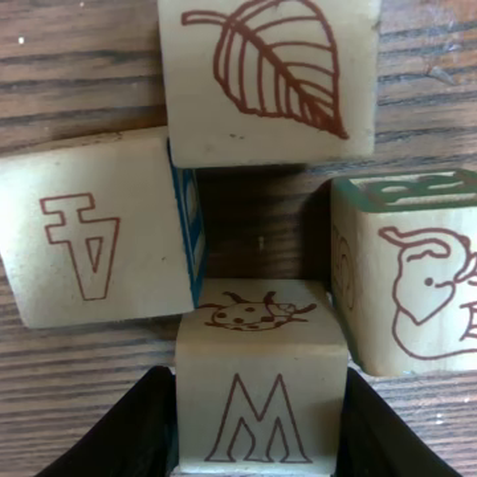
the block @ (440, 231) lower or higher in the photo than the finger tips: higher
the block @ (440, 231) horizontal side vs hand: right
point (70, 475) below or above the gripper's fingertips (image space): below
